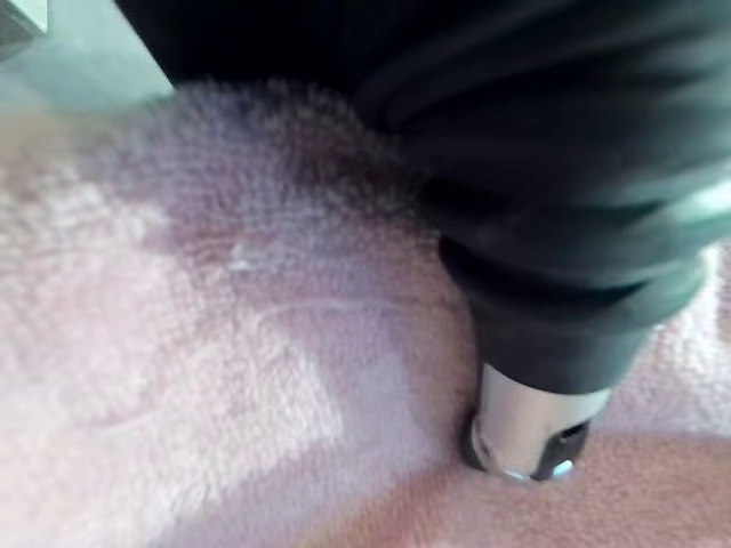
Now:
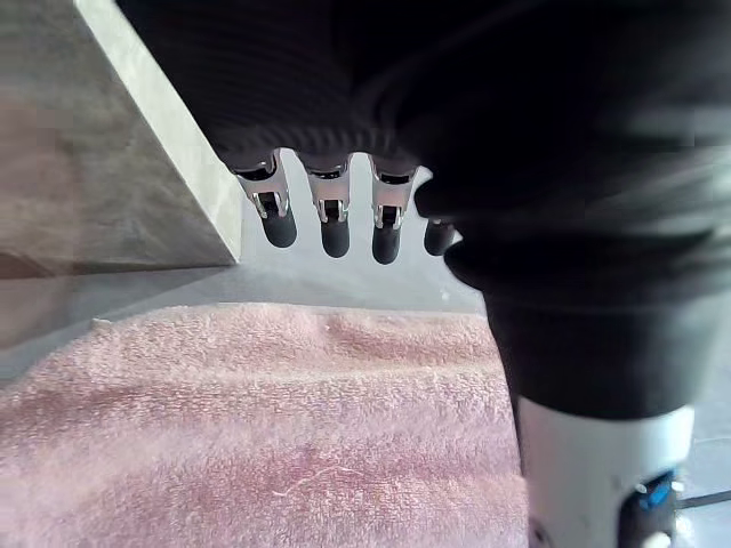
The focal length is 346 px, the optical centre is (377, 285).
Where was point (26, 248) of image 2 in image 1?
out of view
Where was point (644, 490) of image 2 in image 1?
on the gripper
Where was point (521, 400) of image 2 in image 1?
on the gripper
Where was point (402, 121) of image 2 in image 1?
on the gripper
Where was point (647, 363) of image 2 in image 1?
on the gripper
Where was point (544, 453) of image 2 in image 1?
on the gripper
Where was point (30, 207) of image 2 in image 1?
out of view
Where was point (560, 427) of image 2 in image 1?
on the gripper
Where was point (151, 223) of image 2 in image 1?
out of view
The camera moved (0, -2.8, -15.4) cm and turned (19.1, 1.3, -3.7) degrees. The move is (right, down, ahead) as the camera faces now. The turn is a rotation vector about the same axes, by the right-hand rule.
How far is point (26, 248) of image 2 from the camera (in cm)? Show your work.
Same point in image 1: out of view, so can't triangulate
Depth by eye ≈ 21.3 cm
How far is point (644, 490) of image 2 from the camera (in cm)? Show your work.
Same point in image 1: it moves with the camera, so can't triangulate
Depth by eye ≈ 5.5 cm
